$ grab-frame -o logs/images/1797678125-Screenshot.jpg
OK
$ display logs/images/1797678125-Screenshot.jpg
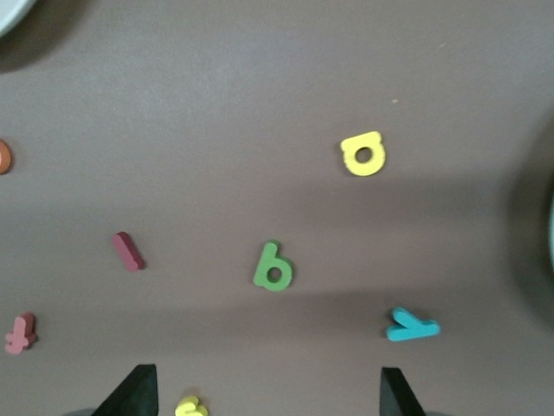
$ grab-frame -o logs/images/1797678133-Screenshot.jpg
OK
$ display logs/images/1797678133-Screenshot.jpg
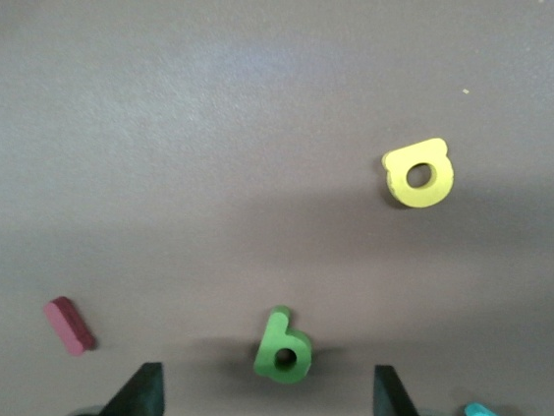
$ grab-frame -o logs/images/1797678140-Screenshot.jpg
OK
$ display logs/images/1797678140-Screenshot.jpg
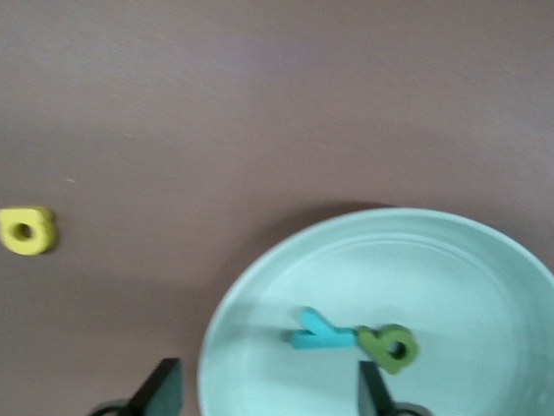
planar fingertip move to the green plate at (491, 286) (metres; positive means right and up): +0.113, +0.030
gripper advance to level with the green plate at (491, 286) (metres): 0.037
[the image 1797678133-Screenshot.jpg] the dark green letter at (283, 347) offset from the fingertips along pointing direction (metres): 0.007
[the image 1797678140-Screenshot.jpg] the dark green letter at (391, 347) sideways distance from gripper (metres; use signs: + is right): +0.064
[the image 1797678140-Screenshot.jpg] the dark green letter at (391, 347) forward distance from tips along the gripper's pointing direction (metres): 0.048
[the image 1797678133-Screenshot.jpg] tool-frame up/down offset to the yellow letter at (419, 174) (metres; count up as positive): +0.086
